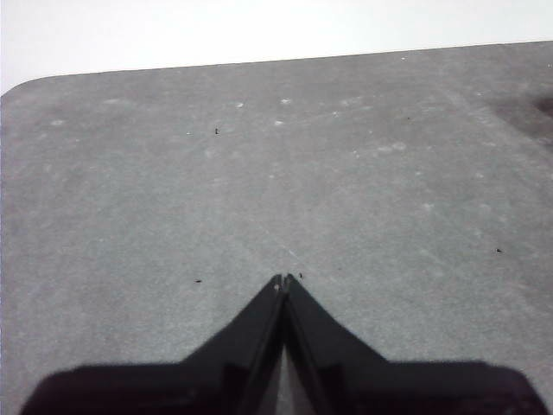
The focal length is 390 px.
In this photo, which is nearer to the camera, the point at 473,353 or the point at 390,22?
the point at 473,353

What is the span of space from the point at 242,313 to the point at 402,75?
59.9cm

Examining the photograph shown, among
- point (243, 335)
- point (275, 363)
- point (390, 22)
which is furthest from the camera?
point (390, 22)

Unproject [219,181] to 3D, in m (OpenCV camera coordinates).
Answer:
(-0.063, -0.026, 0.384)

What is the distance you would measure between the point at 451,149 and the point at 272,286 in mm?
358

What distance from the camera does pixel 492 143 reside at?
0.420 meters

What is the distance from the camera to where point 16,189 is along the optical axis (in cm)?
38.7

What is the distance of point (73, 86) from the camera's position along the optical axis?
63.4 centimetres

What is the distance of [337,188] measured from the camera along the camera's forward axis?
0.365 meters

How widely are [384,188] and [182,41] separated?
49.1cm

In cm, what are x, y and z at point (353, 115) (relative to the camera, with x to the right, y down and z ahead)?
(9.0, -11.8, 50.1)

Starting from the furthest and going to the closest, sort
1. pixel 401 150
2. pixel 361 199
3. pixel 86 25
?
pixel 86 25 > pixel 401 150 > pixel 361 199

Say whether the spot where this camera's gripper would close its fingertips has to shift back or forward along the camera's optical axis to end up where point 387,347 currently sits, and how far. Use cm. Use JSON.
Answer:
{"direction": "forward", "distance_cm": 9.6}

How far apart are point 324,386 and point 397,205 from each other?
0.287 m

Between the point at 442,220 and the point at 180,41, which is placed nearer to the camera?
the point at 442,220

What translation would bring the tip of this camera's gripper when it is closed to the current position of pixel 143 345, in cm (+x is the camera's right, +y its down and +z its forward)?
(-8.4, 5.6, 10.5)

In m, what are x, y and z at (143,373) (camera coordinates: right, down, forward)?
(-0.020, 0.023, 0.056)

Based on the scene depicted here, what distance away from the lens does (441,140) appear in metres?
0.432

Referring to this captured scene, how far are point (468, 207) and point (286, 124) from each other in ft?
0.783

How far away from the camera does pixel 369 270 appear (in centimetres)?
27.9

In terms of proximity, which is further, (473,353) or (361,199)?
(361,199)

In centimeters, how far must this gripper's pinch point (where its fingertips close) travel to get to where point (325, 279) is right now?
14.5

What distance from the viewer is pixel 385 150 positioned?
1.380ft

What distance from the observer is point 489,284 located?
26.4 centimetres

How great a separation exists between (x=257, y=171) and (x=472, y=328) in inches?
9.37

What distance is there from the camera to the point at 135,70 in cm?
69.4

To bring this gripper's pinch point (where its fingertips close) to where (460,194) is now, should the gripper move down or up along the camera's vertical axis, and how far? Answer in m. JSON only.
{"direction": "up", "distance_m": 0.038}
